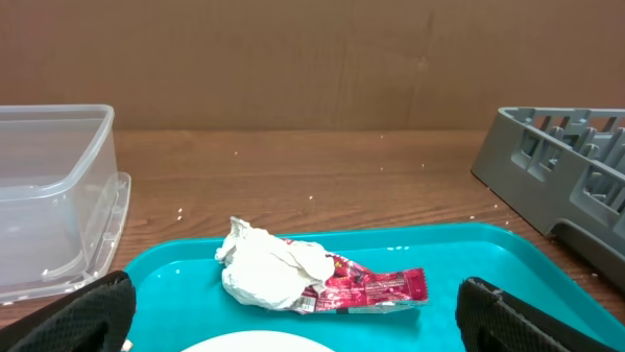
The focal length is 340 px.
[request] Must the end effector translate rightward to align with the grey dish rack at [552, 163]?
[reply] yes
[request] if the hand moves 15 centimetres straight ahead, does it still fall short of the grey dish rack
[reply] yes
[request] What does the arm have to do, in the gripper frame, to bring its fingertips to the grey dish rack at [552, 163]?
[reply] 30.9 centimetres right, 9.9 centimetres down and 30.0 centimetres forward
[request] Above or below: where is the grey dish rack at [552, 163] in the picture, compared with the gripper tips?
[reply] above
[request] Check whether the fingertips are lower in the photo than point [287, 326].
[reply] no
